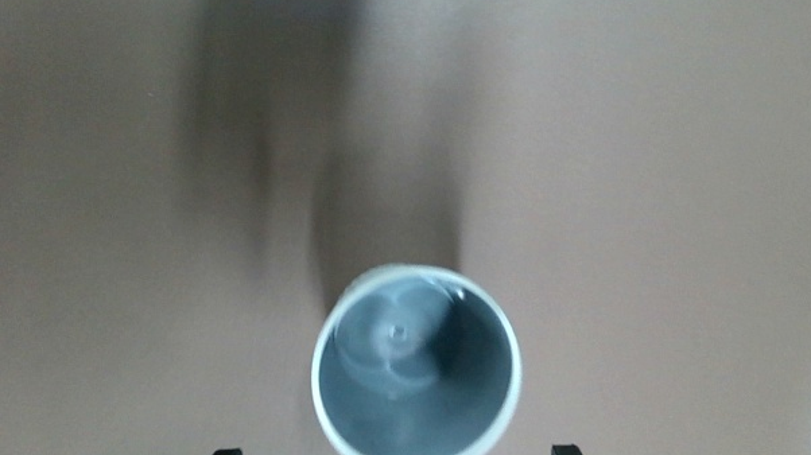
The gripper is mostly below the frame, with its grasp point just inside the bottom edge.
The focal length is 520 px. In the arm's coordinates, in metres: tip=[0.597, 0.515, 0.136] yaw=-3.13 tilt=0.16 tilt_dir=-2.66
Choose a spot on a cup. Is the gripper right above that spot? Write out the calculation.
Cup: at (418, 357)
Spot straight below the gripper: (379, 360)
Gap right in the picture ≈ 0.022 m
Gap up in the picture ≈ 0.002 m
Picture right, in the arm's axes = (cos(yaw), sin(yaw)) = (cos(-3.13), sin(-3.13)) = (-1.000, -0.012)
Picture up, in the arm's axes = (-sin(yaw), cos(yaw)) = (0.012, -1.000)
Move = gap right * picture right + gap up * picture up = 0.022 * (-1.000, -0.012) + 0.002 * (0.012, -1.000) = (-0.022, -0.002) m
Target = tip + move = (0.597, 0.515) + (-0.022, -0.002) = (0.575, 0.513) m
Length of the move = sqrt((-0.022)^2 + (-0.002)^2) = 0.022 m
Lined up (within 0.02 m)? 0.022 >= 0.02, so no
